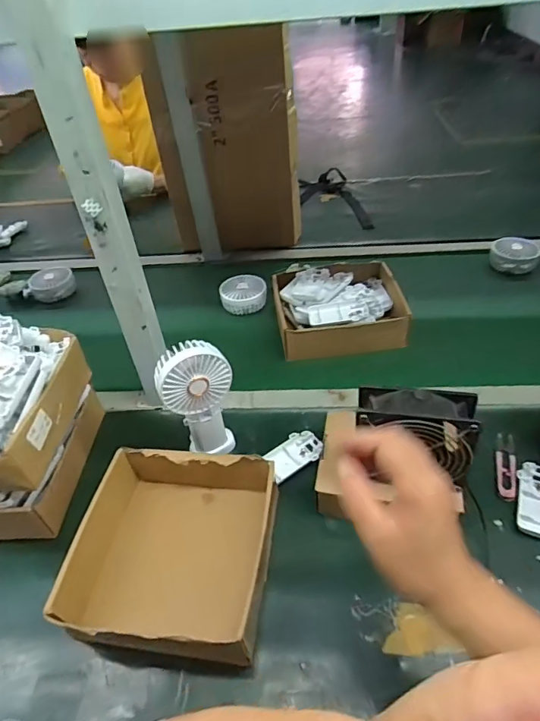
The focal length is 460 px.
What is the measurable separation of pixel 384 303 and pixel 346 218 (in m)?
0.454

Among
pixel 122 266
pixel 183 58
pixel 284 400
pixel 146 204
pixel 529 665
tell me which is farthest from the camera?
pixel 146 204

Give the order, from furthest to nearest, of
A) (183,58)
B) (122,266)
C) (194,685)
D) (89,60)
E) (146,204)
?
(146,204) > (89,60) > (183,58) > (122,266) > (194,685)

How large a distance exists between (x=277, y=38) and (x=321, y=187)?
22.37 inches

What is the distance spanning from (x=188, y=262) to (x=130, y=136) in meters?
0.542

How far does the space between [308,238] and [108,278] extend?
76.8cm

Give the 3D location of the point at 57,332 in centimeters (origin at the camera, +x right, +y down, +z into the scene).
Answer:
(-29.5, -3.9, 63.9)

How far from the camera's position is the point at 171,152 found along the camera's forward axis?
3.003 ft

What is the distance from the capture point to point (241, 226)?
1.039m

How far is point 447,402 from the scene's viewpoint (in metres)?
0.469

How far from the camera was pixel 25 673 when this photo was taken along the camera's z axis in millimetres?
462

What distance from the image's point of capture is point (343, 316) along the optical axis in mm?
750

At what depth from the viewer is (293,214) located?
1.029 metres

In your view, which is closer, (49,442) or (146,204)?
(49,442)

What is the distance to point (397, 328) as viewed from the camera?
0.769 meters

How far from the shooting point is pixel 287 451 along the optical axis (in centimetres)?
63.3

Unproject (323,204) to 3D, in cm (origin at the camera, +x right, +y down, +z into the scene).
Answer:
(14.9, -43.3, 128.0)

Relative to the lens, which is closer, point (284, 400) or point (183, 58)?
point (284, 400)

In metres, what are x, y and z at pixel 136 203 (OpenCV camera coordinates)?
(-0.416, -0.489, 1.432)

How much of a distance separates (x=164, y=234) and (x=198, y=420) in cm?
106.4

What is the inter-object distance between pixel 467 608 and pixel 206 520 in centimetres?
35.2

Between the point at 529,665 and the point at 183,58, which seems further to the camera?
the point at 183,58

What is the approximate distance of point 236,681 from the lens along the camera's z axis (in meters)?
0.447
